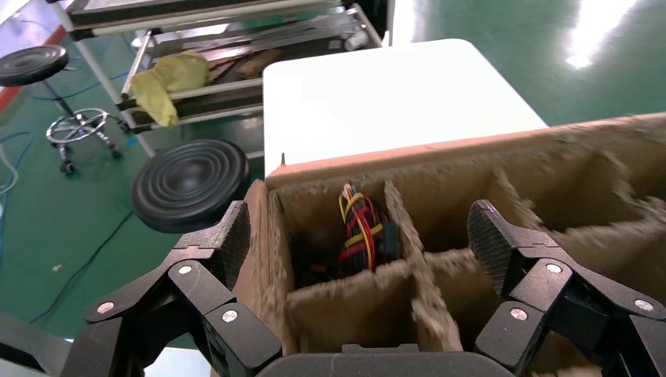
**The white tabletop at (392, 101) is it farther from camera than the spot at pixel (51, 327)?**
No.

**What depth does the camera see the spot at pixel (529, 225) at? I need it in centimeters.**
24.8cm.

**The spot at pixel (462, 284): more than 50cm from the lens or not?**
No.

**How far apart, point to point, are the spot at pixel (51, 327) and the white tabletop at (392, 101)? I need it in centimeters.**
160.3cm.

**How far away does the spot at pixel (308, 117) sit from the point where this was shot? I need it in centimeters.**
79.3cm.

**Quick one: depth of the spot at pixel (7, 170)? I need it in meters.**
2.042m.

